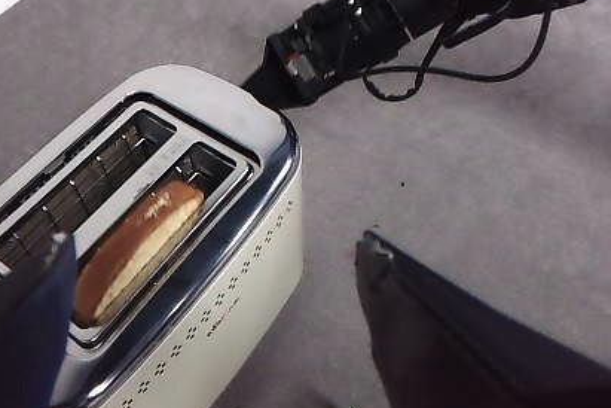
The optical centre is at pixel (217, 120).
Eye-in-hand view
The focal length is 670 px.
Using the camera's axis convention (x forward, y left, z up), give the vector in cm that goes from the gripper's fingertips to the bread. 26.4, 5.2, -5.2
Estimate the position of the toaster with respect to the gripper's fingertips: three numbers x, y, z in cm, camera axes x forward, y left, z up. 24.2, 4.2, -11.3
